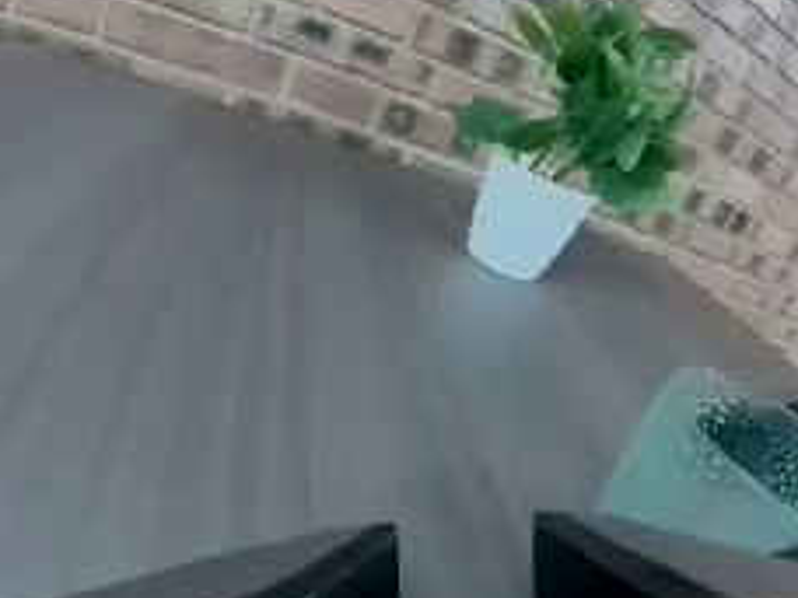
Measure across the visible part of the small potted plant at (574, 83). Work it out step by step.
Actual size ≈ 20.1 cm
Edges: (574, 1), (574, 232)
Size in pixels = 232 - 1 = 231 px
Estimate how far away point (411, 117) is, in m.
0.691
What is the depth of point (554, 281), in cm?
52.8
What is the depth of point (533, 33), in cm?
45.2
